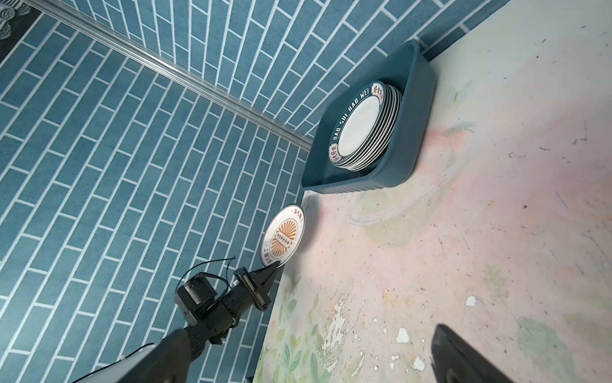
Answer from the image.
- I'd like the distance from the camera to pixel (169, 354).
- 7.9 centimetres
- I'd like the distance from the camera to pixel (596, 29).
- 25.9 centimetres
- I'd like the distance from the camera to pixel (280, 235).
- 67.5 centimetres
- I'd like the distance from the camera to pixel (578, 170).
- 22.8 centimetres
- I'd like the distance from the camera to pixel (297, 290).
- 62.8 centimetres
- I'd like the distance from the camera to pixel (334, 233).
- 56.9 centimetres
